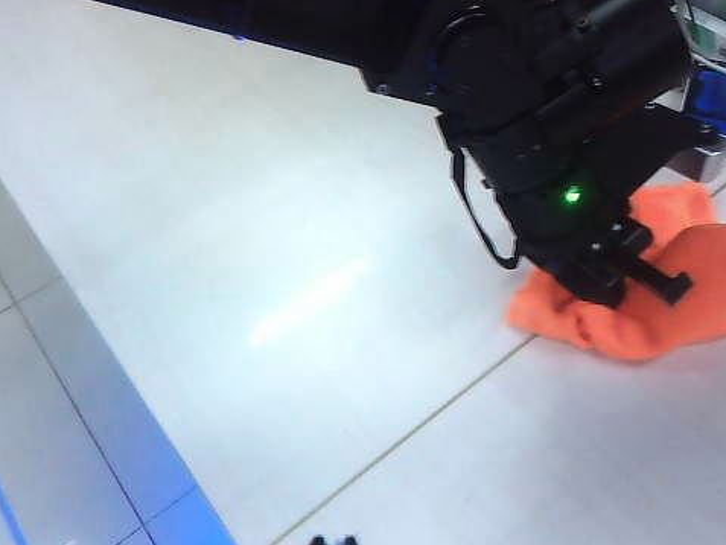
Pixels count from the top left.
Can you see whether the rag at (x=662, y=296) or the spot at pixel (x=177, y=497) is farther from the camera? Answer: That would be the spot at pixel (x=177, y=497).
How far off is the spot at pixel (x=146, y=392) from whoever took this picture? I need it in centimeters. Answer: I'd estimate 49.6 centimeters.
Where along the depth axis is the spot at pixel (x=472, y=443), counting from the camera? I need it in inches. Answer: 17.6 inches or so.
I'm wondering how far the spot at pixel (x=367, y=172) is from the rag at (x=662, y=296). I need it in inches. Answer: Around 11.3 inches.
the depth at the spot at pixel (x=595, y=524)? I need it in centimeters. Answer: Roughly 40.8 centimeters from the viewpoint.
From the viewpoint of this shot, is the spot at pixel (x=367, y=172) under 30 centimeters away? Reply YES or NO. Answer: NO
